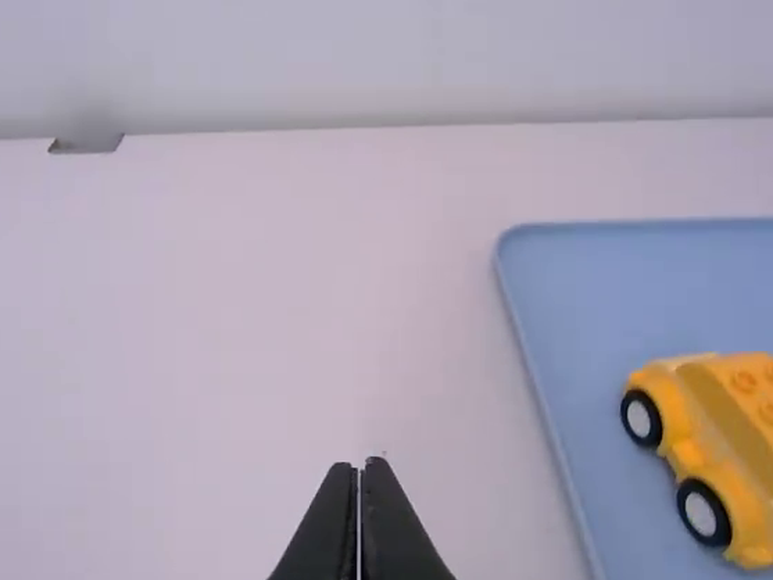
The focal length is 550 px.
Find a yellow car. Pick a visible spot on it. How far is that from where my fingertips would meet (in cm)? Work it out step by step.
Where the fingertips would meet: at (359, 490), depth: about 9.5 cm
Yellow car: at (719, 415), depth: about 23.3 cm
Ahead = object depth - fingertip depth = 23.3 - 9.5 = 13.8 cm
Right of the fingertips: about 15.7 cm
Down from the fingertips: about 1.9 cm
Straight-line distance = sqrt(ahead^2 + right^2 + down^2) = sqrt(13.8^2 + 15.7^2 + 1.9^2) = 21.0 cm
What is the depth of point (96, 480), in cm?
26.9
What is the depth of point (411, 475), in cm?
26.9
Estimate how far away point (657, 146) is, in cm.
49.6
